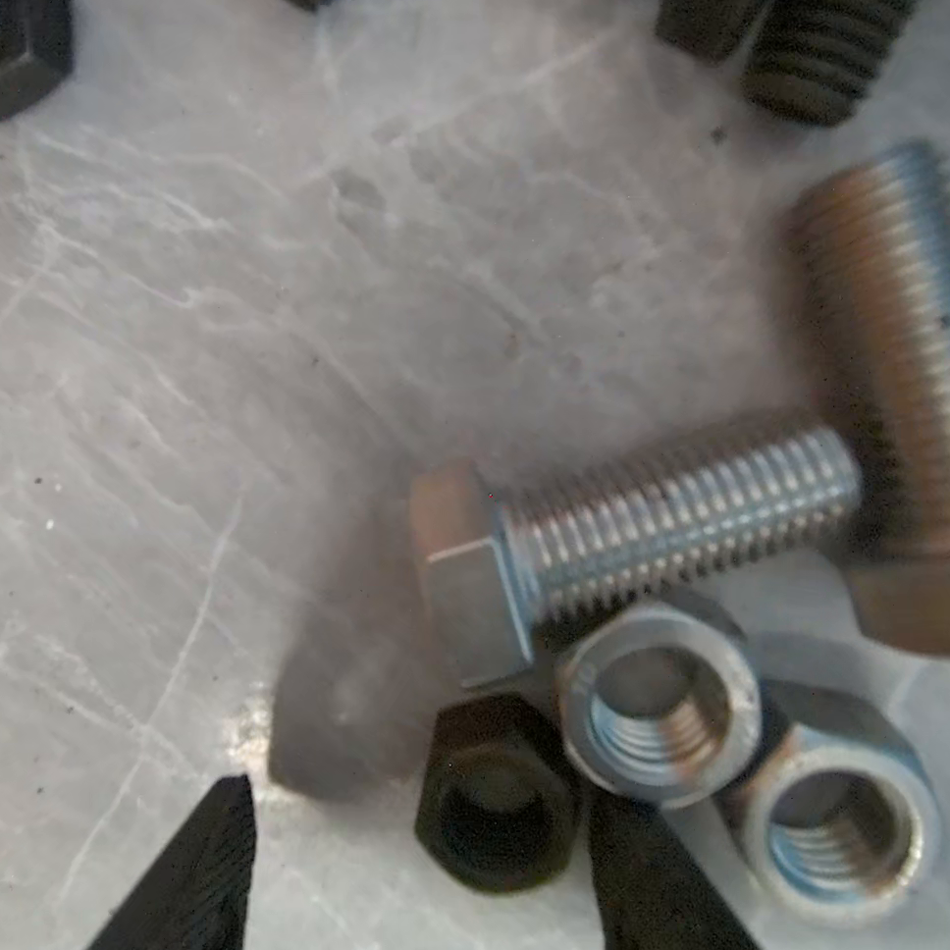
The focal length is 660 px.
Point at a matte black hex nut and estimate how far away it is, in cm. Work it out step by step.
Pixel: (503, 798)
Edges: (424, 778), (580, 810)
Size in the image = √((580 − 424)² + (810 − 778)²) = 159 px
Real size ≈ 2.1 cm
Distance from the camera = focal length × real size / size in the image = 660 × 2.1 / 159 = 8.7 cm
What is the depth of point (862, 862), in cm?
8.4
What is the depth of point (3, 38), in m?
0.08
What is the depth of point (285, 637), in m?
0.10
